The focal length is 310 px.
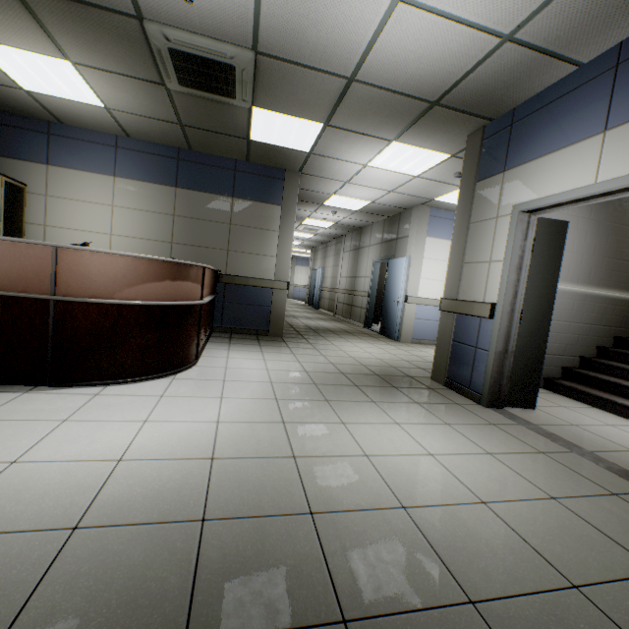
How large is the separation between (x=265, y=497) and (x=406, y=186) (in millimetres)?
6179

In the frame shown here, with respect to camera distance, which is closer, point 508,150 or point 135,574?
point 135,574

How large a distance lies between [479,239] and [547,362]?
2.29 m

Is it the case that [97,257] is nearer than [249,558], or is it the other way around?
[249,558]

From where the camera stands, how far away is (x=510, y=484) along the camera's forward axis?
6.54 feet

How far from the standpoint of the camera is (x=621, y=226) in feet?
15.2

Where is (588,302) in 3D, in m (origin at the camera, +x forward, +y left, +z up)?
(4.64, -4.04, 0.18)

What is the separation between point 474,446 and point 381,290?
331 inches

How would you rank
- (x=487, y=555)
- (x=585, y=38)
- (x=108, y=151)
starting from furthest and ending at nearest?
(x=108, y=151), (x=585, y=38), (x=487, y=555)

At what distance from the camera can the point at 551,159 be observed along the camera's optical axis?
296 cm

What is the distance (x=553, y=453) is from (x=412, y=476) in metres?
1.41

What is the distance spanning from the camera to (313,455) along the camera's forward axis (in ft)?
6.75

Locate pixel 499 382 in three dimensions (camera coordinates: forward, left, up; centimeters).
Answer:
(342, -202, -74)

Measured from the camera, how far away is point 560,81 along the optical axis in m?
2.95

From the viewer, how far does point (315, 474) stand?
6.09 feet

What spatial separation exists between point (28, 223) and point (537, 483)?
7.50 m

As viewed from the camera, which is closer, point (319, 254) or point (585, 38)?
point (585, 38)

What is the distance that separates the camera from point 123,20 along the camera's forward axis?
2854 mm

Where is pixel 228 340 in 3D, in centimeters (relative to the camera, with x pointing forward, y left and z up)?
(548, 150, -45)

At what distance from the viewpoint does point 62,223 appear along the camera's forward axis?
5391mm

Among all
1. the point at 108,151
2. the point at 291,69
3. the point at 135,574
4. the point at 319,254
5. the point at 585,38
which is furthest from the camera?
the point at 319,254

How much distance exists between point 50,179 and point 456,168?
6.77 metres

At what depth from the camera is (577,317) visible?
462 cm
